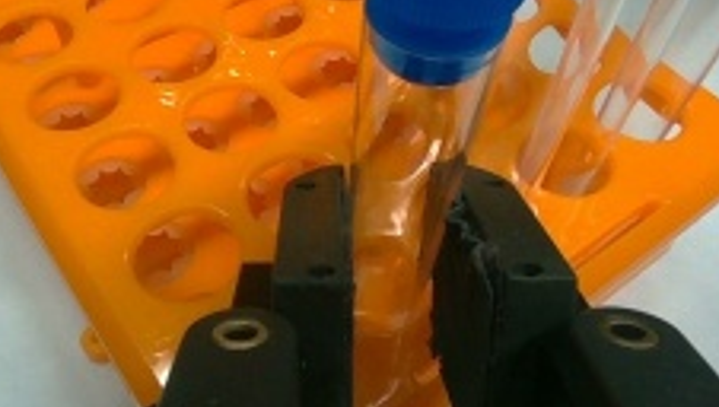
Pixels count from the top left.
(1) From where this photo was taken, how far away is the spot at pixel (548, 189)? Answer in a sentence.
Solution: The distance from the camera to the spot at pixel (548, 189) is 5 inches.
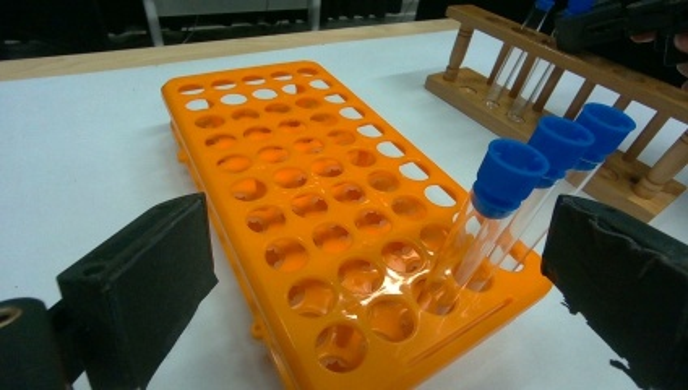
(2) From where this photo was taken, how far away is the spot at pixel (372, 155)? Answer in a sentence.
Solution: The distance from the camera to the spot at pixel (372, 155) is 8 inches.
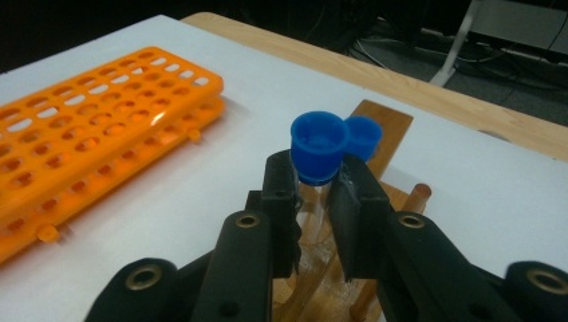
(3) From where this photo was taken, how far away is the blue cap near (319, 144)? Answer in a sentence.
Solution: The distance from the camera to the blue cap near (319, 144) is 3 inches.
